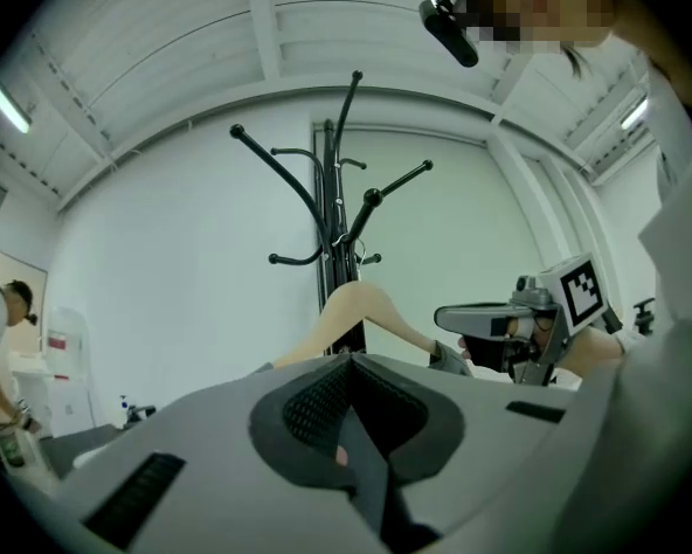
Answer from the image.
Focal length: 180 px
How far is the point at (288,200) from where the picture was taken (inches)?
27.4
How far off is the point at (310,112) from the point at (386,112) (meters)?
0.568
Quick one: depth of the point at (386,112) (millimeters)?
1001
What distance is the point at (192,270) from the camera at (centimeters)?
60.0
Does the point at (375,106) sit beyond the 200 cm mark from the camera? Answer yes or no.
no
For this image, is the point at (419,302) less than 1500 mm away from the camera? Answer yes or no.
yes
